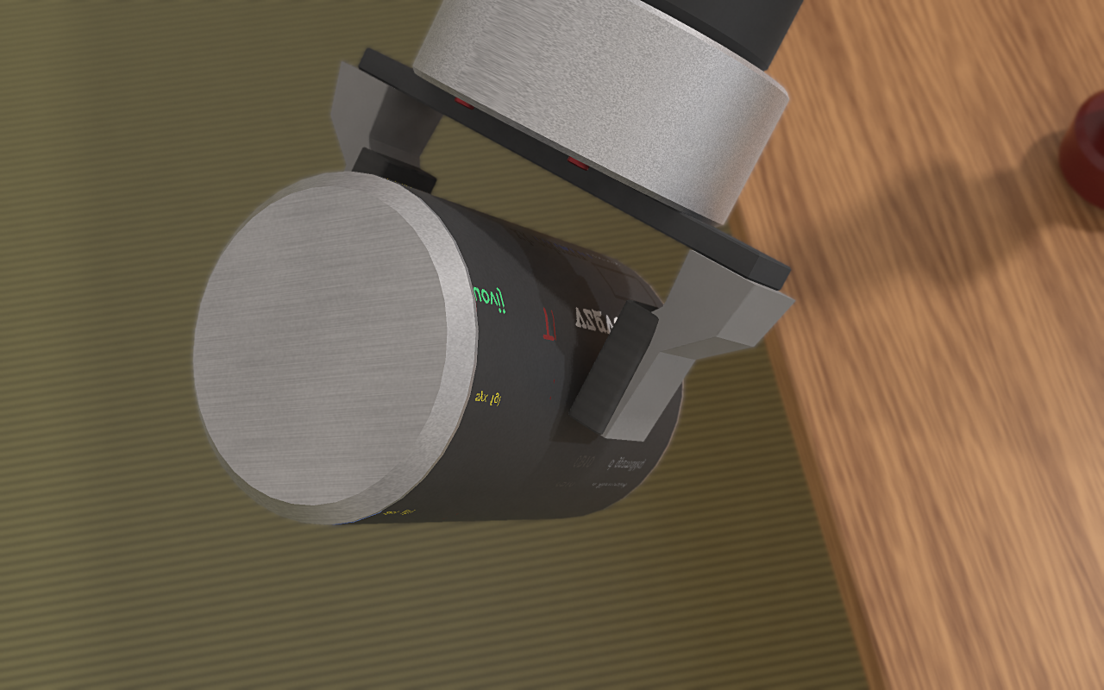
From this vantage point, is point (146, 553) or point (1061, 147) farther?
point (146, 553)

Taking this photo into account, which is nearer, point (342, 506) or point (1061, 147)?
point (342, 506)

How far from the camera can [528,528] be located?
4.569ft

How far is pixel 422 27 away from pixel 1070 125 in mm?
1098

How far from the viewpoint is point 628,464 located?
0.34 m

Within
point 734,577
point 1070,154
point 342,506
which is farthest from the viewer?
point 734,577

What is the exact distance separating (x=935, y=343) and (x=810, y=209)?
0.341 feet

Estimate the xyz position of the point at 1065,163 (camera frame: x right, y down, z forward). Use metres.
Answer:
(0.288, -0.102, 0.766)

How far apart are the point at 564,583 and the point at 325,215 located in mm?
1115

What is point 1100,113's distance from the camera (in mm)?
753

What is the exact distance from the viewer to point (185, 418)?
1.45m

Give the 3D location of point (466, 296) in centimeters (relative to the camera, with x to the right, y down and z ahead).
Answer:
(-1.7, -1.0, 26.7)

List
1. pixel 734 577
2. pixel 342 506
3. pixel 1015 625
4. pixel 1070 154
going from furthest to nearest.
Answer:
1. pixel 734 577
2. pixel 1070 154
3. pixel 1015 625
4. pixel 342 506

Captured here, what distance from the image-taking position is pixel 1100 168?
73.9 centimetres

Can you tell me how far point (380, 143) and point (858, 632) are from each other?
16.54 inches

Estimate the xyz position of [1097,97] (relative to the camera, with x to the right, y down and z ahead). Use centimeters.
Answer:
(30.3, -13.7, 75.8)

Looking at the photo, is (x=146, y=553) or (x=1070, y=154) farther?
(x=146, y=553)

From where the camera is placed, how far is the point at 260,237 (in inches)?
11.44

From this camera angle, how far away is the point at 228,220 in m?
1.58

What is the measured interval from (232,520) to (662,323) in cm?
117.2

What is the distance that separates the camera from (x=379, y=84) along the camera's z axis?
332 mm

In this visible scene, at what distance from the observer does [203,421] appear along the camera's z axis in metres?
0.29
